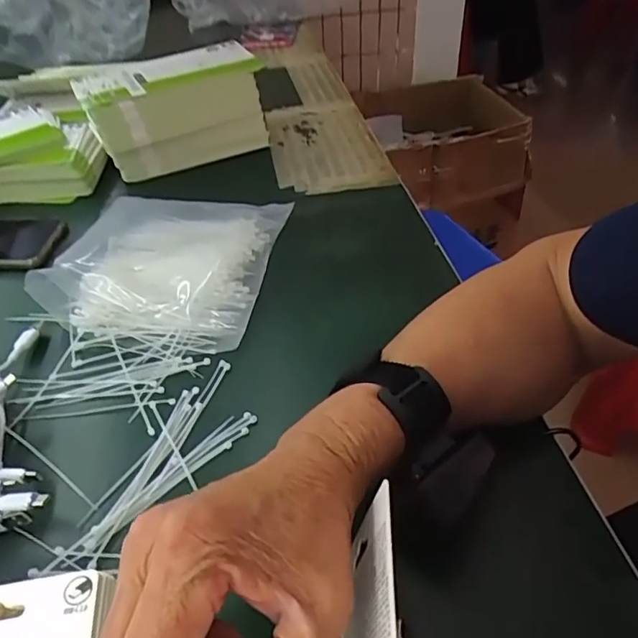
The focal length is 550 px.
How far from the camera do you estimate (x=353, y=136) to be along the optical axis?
66.7 cm

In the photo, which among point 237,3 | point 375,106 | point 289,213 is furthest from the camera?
point 375,106

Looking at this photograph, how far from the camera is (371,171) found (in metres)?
0.606

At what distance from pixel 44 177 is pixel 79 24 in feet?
1.348

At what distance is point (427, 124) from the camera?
138.4 centimetres

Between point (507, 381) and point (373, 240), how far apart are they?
23.5cm

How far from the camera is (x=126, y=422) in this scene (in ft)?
1.285

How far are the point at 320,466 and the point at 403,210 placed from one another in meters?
0.354

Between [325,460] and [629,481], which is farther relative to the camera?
[629,481]

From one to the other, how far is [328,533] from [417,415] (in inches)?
3.65

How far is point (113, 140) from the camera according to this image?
0.569 meters

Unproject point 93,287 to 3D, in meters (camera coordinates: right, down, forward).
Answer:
(-0.184, -0.026, 0.453)

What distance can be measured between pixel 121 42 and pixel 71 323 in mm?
646

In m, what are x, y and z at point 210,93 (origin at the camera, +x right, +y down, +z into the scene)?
(-0.106, -0.220, 0.542)

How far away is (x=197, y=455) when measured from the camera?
0.369 m

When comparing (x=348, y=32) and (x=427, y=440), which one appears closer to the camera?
(x=427, y=440)

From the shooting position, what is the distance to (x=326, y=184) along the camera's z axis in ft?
1.965

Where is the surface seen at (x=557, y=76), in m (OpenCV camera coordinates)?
(0.890, -0.903, 2.066)

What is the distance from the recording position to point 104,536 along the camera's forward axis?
328 mm

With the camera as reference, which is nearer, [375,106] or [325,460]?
[325,460]

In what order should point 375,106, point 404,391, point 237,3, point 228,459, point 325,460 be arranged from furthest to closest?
point 375,106 → point 237,3 → point 228,459 → point 404,391 → point 325,460

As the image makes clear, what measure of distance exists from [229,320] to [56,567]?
20.7 centimetres

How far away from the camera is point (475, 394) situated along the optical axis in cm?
32.1
